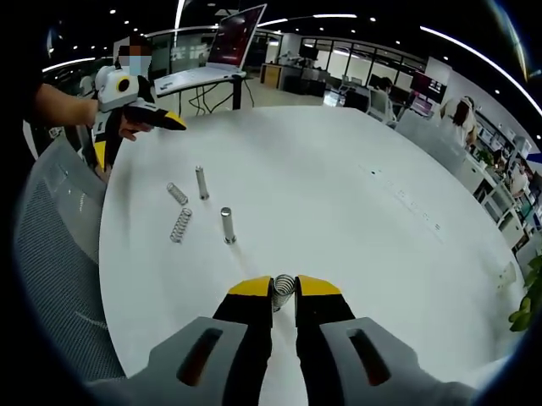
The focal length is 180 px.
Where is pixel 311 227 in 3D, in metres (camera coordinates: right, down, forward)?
(0.048, 0.041, 0.260)

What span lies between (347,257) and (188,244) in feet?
0.712

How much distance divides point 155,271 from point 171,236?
55 millimetres

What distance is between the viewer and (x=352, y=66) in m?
4.367

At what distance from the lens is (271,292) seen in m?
0.092

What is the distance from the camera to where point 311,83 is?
4.276m

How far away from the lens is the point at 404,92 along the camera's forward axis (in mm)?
3529

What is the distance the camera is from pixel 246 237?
233mm

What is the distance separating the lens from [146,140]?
0.389 metres

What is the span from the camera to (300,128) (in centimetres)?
52.8

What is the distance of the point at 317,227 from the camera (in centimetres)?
26.0

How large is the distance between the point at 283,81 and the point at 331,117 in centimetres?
454.9

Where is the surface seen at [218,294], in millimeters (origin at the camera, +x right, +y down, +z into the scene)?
(-67, 107, 173)

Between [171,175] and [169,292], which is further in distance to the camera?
[171,175]

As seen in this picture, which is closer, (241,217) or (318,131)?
(241,217)

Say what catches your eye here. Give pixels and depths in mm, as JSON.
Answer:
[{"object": "spring", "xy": [284, 290], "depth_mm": 109}]

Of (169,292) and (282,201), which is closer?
(169,292)

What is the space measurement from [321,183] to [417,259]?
0.237m
